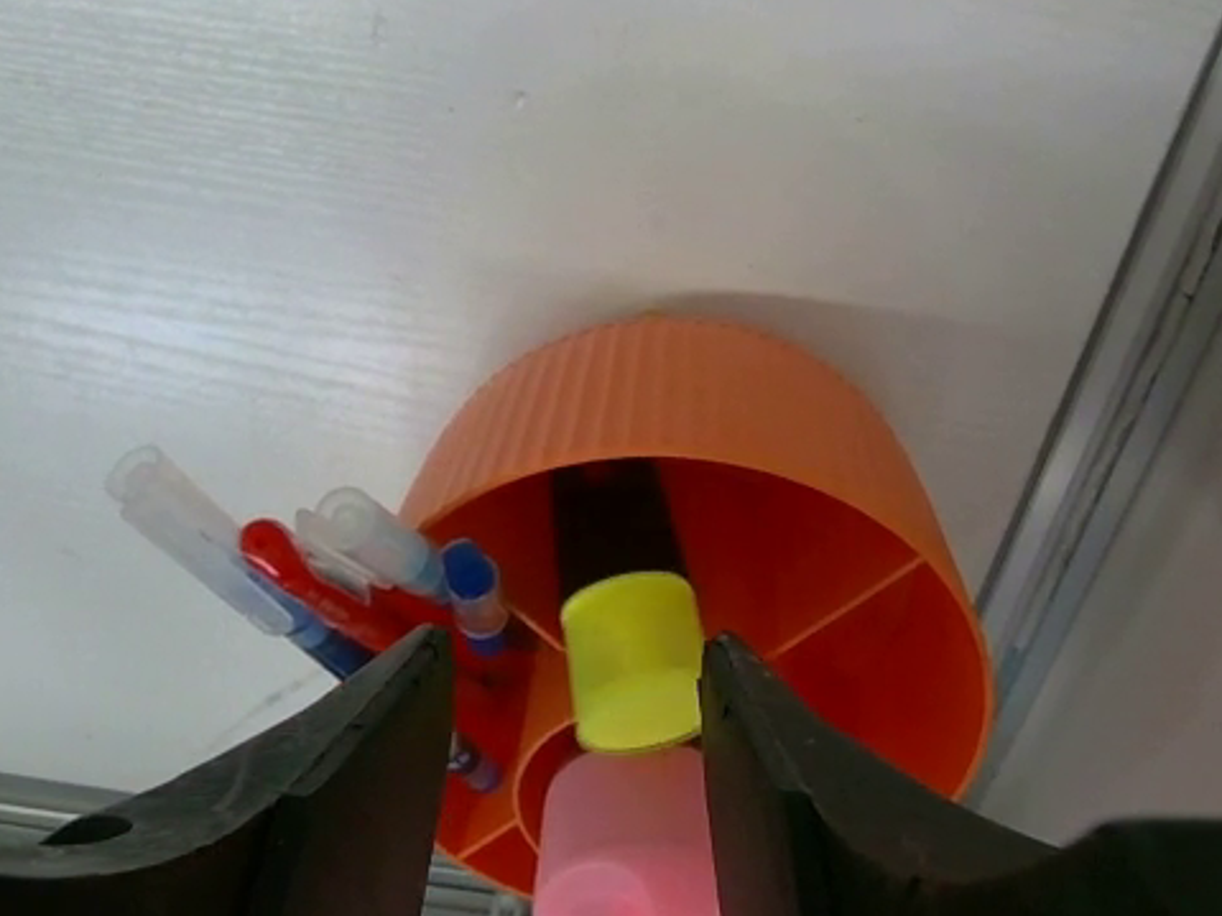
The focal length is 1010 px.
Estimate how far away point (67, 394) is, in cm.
30.2
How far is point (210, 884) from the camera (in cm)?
6.3
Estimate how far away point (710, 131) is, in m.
0.250
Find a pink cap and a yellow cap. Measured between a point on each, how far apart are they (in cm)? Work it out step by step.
Pink cap: at (626, 904), depth ~ 17.4 cm
Yellow cap: at (631, 628), depth ~ 19.3 cm
Gap across the image ~ 4.6 cm
Depth gap = 19.3 - 17.4 = 1.9 cm
Total distance = sqrt(gap across the image**2 + depth gap**2) = sqrt(4.6**2 + 1.9**2) = 5.0 cm
